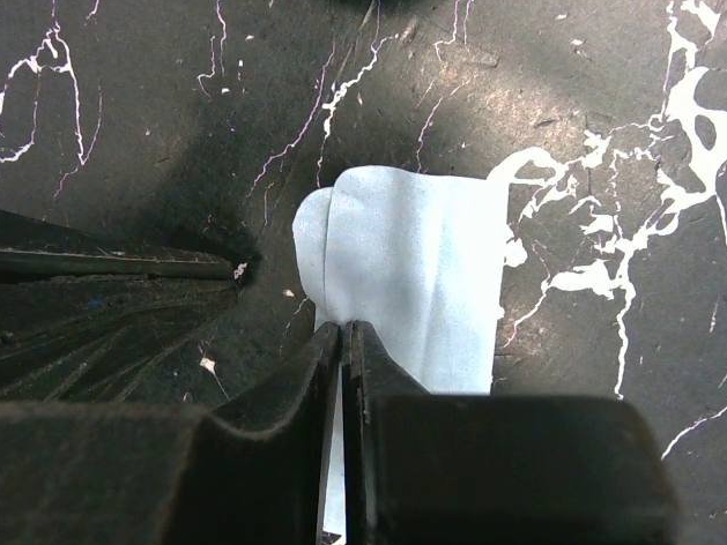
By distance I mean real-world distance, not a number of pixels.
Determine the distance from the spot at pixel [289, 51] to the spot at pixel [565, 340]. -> 0.122 m.
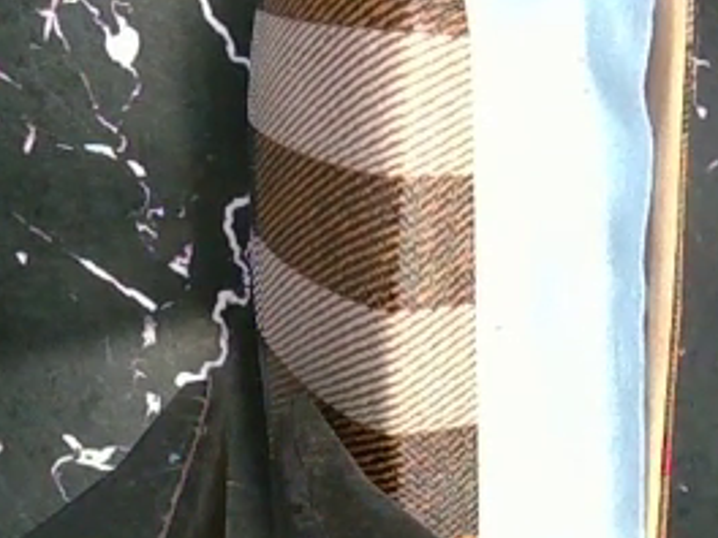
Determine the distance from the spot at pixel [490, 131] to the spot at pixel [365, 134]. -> 0.067 m.
